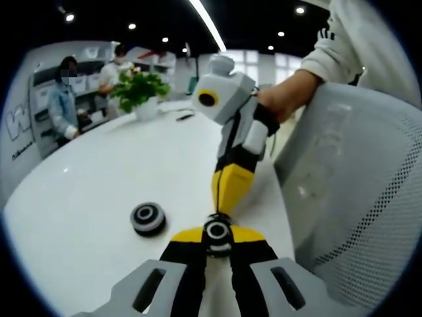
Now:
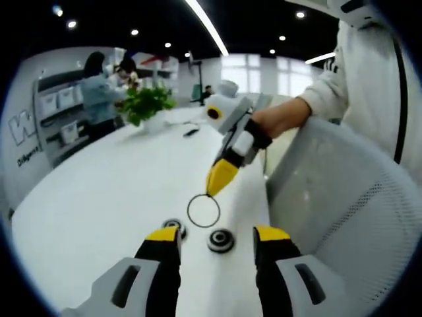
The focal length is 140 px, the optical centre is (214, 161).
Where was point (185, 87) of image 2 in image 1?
[182, 82]
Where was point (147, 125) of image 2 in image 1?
[139, 112]
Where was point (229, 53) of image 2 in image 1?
[227, 49]
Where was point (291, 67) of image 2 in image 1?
[289, 63]
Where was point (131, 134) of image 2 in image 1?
[123, 122]
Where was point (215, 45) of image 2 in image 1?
[214, 41]
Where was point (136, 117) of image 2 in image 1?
[128, 103]
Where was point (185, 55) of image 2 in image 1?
[183, 50]
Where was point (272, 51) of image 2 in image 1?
[271, 48]
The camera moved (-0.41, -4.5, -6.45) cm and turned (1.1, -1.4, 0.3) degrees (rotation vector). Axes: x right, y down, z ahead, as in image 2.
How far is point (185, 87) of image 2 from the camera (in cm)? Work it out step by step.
Same point in image 1: (182, 82)
Lens distortion: too large to triangulate
Depth ~ 461.9 cm
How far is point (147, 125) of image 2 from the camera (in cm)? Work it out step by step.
Same point in image 1: (139, 112)
Lens distortion: too large to triangulate
Depth ~ 75.6 cm
